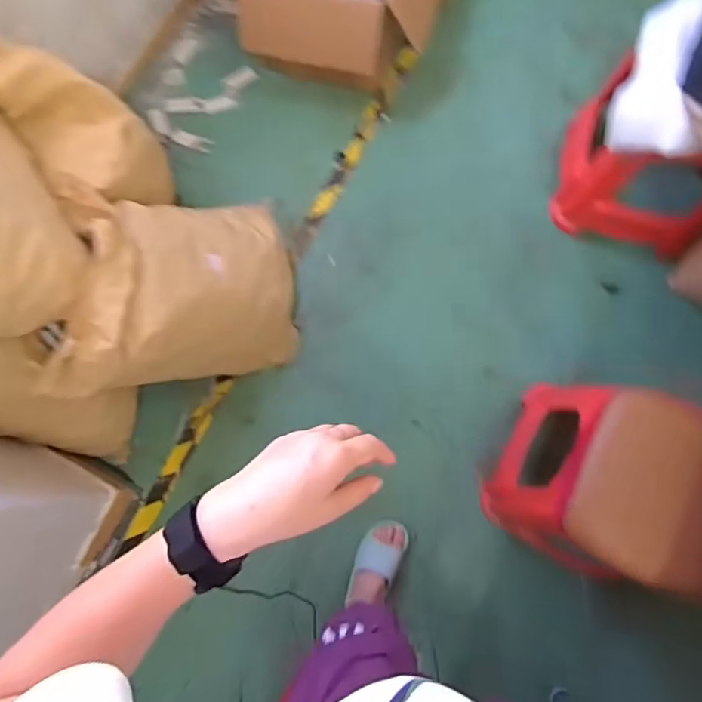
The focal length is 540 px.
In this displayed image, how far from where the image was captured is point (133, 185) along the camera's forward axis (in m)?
1.15

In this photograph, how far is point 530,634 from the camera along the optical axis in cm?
124.5

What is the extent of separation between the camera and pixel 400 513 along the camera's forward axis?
1339 millimetres

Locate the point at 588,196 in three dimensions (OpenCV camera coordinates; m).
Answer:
(0.587, -0.382, 1.317)

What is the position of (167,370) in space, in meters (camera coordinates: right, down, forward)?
(-0.363, 0.038, 1.095)

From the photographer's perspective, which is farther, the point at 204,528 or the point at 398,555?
the point at 398,555

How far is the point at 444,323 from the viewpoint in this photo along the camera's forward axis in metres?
1.38

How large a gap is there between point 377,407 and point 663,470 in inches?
26.70

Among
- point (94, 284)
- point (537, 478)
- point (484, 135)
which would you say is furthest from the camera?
point (484, 135)

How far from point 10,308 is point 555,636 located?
129.3cm

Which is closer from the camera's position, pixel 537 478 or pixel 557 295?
pixel 537 478

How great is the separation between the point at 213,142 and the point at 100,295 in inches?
28.60

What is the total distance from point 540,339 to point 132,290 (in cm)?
96.7

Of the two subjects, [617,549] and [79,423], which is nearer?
[617,549]

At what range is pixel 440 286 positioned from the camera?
1387 millimetres

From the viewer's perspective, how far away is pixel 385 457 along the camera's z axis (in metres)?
0.43

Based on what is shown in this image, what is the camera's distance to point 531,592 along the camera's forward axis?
1.26 metres

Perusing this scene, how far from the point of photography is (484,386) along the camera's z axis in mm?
1366

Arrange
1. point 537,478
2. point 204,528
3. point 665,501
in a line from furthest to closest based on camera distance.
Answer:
point 537,478 > point 665,501 > point 204,528

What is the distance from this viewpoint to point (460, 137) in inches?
53.63

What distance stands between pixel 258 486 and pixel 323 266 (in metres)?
1.09

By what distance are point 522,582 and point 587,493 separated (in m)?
0.49

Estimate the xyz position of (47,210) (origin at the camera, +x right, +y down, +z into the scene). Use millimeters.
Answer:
(-505, -234, 916)
